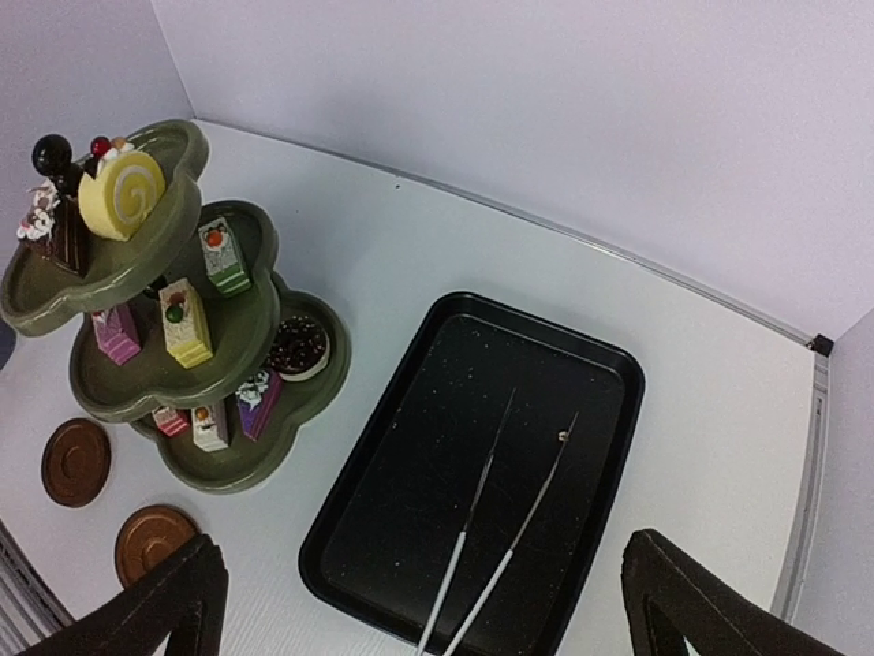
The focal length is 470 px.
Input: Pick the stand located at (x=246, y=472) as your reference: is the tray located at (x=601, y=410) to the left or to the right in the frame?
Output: Right.
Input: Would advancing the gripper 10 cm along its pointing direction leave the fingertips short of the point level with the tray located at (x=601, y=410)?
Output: Yep.
